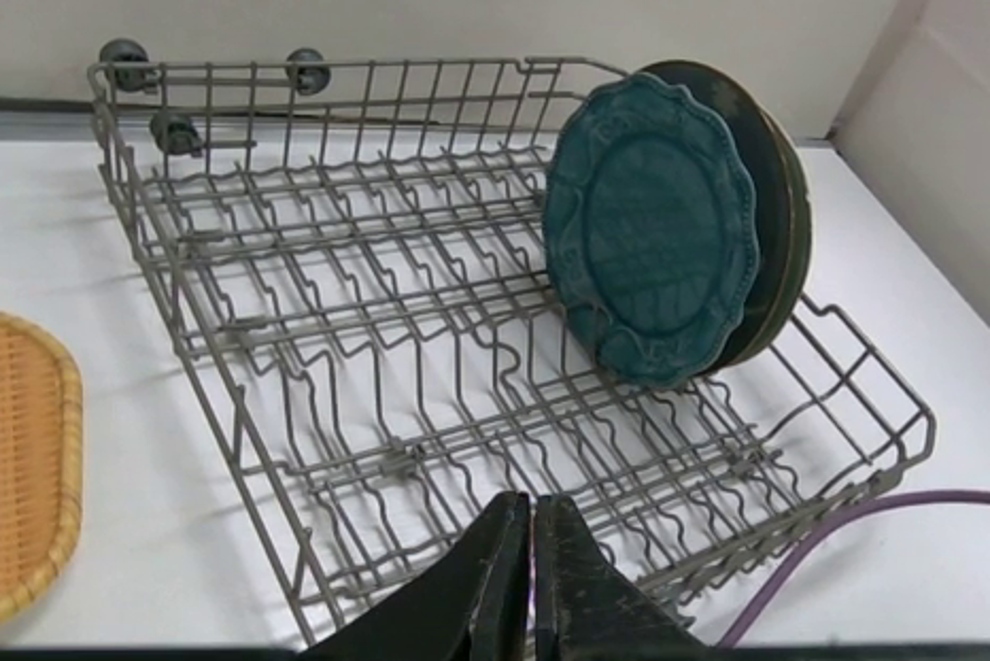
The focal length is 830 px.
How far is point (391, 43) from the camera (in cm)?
68.3
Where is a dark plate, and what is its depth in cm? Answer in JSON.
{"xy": [780, 213], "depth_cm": 49.0}
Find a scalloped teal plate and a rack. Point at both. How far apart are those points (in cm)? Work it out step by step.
Scalloped teal plate: pixel (649, 228), depth ≈ 56.2 cm
Rack: pixel (302, 256), depth ≈ 59.0 cm
Offset across the image ≈ 24.4 cm
Depth offset = 59.0 - 56.2 = 2.8 cm
Distance = √(offset across the image² + depth offset²) = √(24.4² + 2.8²) = 24.6 cm
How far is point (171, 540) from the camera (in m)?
0.435
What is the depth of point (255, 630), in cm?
42.1
